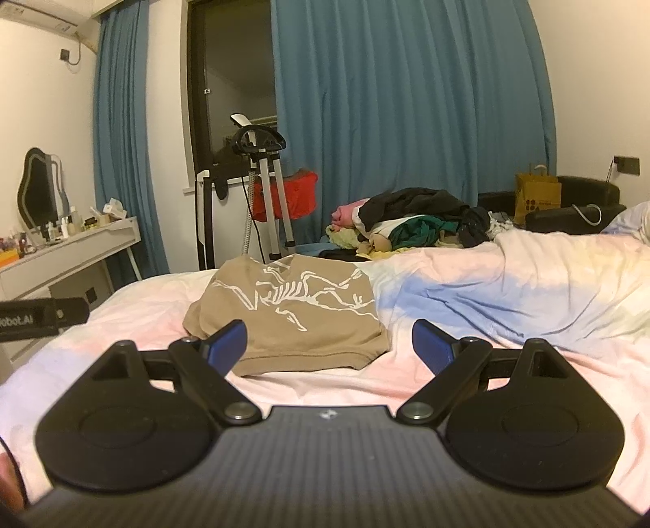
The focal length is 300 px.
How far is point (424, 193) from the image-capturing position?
1.243 m

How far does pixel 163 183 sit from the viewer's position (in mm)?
1717

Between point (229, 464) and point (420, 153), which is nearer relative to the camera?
point (229, 464)

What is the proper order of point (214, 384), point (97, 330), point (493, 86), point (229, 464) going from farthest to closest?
point (493, 86) > point (97, 330) > point (214, 384) > point (229, 464)

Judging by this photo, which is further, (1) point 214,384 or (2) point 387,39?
(2) point 387,39

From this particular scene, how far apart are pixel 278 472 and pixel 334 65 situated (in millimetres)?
1709

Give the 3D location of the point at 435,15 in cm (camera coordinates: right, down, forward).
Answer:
(58.4, -133.1, 120.8)

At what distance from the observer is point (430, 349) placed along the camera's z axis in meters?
0.110

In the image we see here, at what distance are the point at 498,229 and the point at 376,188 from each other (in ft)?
2.195

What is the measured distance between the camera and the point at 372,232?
1266 millimetres

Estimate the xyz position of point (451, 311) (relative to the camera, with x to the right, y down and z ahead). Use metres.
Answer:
(0.198, 0.094, 0.462)

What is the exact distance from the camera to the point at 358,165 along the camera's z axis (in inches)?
61.33

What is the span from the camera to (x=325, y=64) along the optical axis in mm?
1395

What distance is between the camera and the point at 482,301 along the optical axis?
18.29 inches

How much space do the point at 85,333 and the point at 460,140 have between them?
171.9 cm

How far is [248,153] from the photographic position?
1071 millimetres

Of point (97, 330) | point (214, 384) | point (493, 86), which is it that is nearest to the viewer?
point (214, 384)

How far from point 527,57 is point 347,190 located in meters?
1.392

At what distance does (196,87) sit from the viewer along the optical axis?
163.7 cm

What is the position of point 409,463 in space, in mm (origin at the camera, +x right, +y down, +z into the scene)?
(14, 37, 43)

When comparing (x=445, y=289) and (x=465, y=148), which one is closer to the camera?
(x=445, y=289)

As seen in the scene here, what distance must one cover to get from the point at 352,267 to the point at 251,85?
5.307ft

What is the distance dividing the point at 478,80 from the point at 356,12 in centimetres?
76.8
